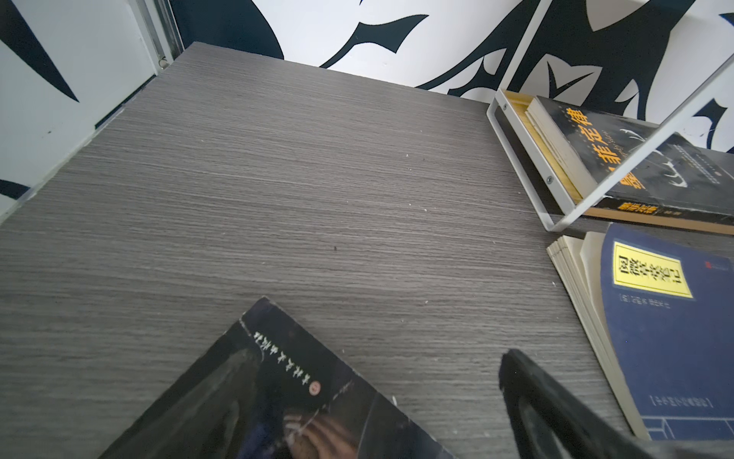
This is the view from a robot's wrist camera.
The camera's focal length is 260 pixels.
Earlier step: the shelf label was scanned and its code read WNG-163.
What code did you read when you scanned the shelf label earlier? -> The shelf label's code was WNG-163.
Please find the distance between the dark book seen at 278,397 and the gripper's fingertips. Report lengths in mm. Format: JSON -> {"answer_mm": 56}
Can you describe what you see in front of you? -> I see a grey wood-grain surface with a few books on it, one of them in a white-framed rack, a black-and-white patterned wall behind, and my dark gripper fingers at the bottom edge.
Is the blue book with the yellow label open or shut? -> Shut.
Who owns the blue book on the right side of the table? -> Can't tell from the photo.
